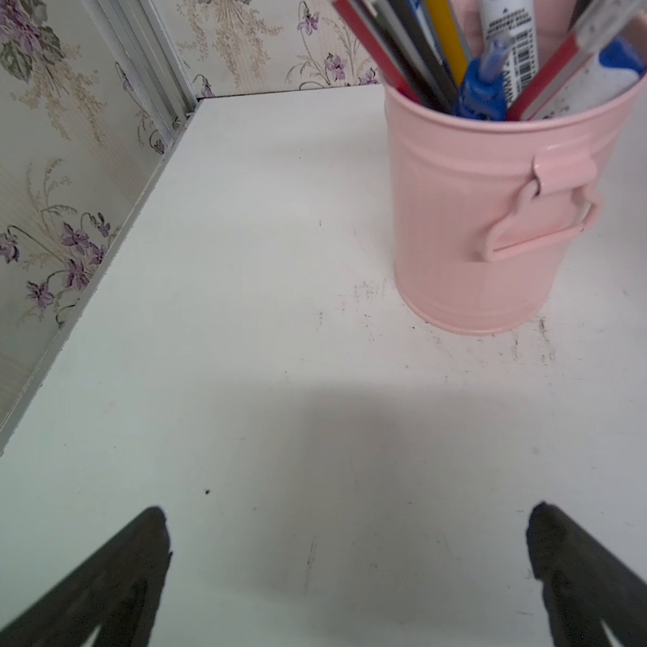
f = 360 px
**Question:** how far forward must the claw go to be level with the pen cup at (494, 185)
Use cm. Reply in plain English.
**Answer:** Along the tool axis, the pen cup at (494, 185) sits beyond the tool tip by 6.2cm.

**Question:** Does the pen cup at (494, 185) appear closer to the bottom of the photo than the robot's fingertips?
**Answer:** No.

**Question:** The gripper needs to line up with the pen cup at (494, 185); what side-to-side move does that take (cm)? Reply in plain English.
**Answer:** To line the gripper up with the pen cup at (494, 185), it needs to move 4.5cm right.

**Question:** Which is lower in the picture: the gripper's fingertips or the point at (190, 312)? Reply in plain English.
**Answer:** In the picture, the gripper's fingertips appear lower than the point at (190, 312).

